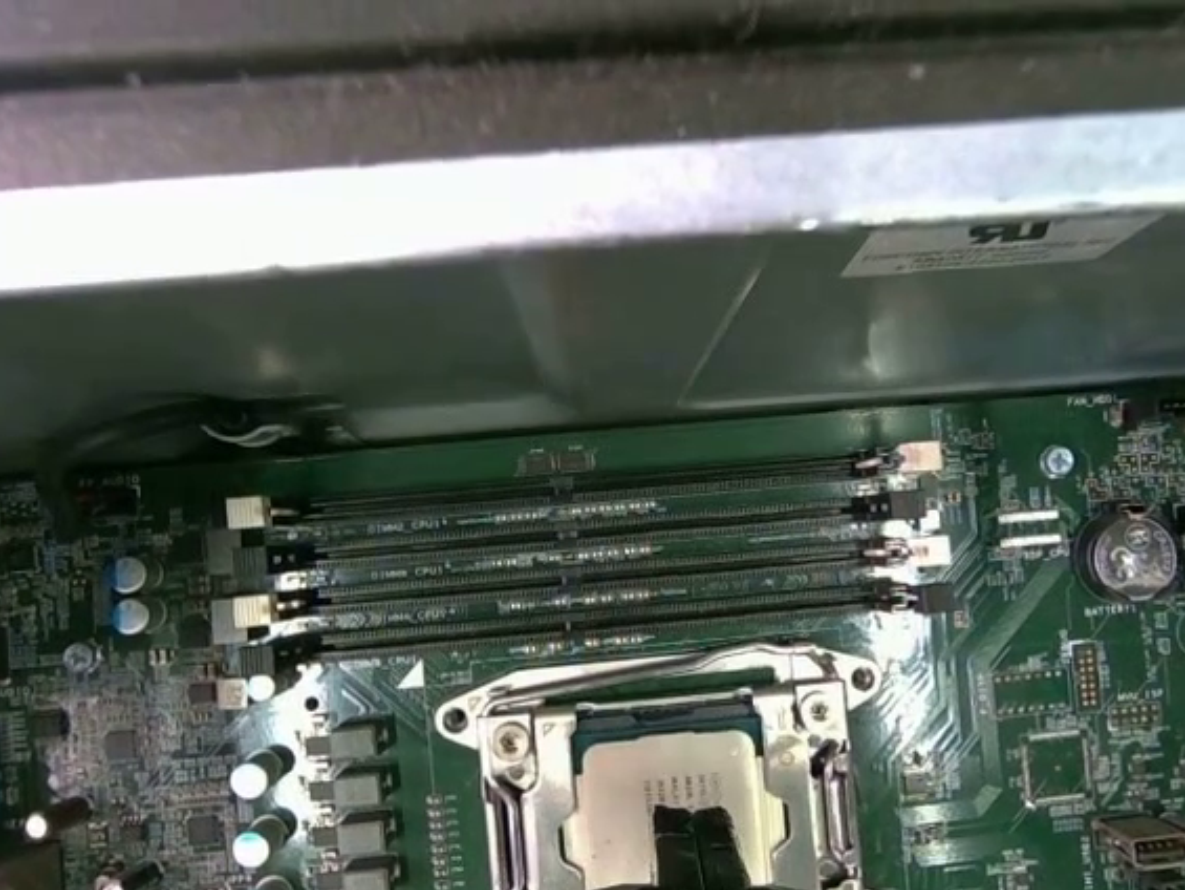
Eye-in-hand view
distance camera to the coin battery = 188 millimetres
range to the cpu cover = 182 millimetres
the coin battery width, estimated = 24 millimetres
